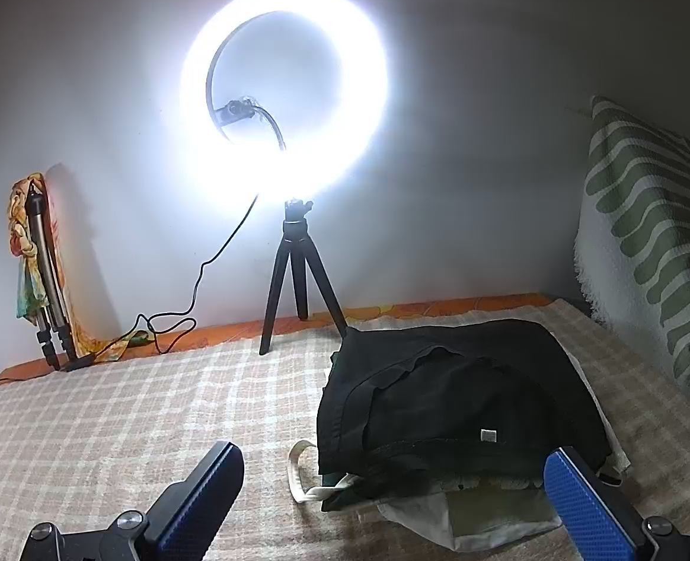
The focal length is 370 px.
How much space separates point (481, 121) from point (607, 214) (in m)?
0.265

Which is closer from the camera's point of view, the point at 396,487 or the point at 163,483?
the point at 396,487

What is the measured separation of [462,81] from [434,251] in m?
0.288

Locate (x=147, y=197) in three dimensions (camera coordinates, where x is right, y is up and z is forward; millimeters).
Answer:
(-305, 137, 495)

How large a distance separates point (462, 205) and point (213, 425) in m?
0.475

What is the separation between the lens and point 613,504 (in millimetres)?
55

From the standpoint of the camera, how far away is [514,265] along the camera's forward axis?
0.611 m

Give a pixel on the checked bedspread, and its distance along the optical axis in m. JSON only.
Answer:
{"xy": [92, 437], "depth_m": 0.321}

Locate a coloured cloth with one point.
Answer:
(28,289)

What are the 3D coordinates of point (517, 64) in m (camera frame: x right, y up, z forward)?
(0.270, 0.379, 0.490)

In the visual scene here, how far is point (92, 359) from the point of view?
0.510 meters

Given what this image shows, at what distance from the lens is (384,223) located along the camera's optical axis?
553mm

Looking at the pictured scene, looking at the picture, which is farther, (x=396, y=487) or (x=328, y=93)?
(x=328, y=93)

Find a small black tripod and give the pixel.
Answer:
(299,277)

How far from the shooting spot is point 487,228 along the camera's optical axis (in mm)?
577

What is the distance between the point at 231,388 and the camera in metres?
0.409

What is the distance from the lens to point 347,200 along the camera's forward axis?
535mm

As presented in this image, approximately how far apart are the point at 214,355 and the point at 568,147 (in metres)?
0.668

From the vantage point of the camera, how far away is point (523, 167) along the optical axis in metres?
0.548

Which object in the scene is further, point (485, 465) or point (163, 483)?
point (163, 483)
